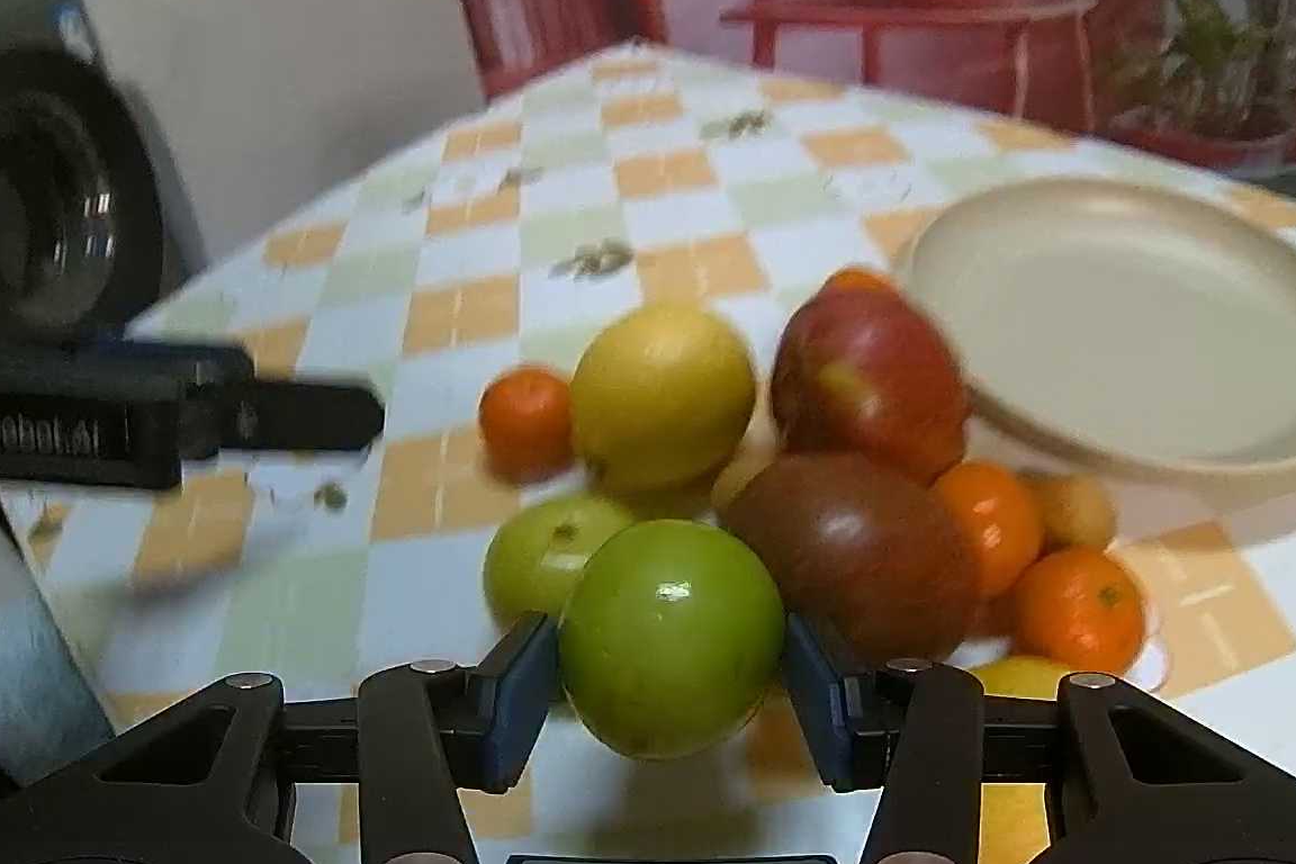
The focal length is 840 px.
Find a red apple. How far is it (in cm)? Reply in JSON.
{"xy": [863, 372], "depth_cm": 22.8}
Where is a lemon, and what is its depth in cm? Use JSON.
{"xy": [663, 388], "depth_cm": 24.8}
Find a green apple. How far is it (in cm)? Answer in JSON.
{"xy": [675, 617], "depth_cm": 13.3}
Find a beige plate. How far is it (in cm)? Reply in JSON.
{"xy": [1125, 322], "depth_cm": 30.5}
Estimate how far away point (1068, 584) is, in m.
0.192
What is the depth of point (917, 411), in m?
0.228
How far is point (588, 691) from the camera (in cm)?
13.5
